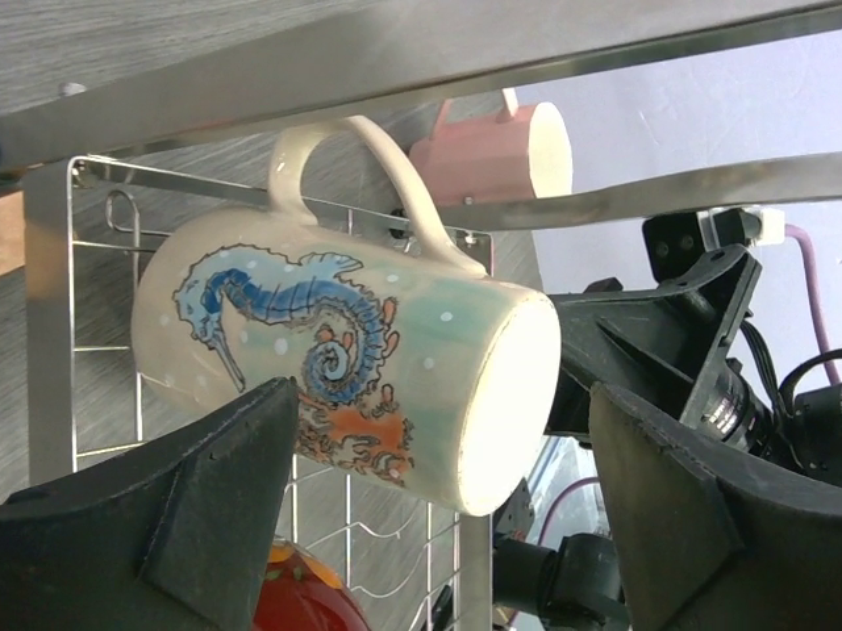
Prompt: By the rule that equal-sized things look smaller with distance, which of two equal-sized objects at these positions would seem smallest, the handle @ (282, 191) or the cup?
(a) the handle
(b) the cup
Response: (b)

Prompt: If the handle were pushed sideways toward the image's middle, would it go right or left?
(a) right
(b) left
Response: (a)

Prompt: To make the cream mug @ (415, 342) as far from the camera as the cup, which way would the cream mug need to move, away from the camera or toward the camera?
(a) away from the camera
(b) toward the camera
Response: (a)

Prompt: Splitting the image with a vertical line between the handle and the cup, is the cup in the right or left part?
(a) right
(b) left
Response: (a)

